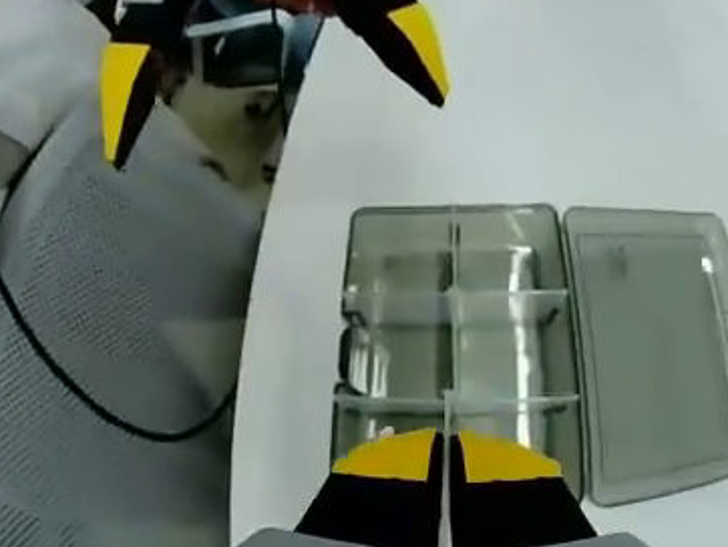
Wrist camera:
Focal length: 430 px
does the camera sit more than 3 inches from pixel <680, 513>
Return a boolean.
True
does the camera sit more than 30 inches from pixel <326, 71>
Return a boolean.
False
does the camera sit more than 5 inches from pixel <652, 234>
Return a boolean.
True
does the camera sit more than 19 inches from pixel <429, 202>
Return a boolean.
False
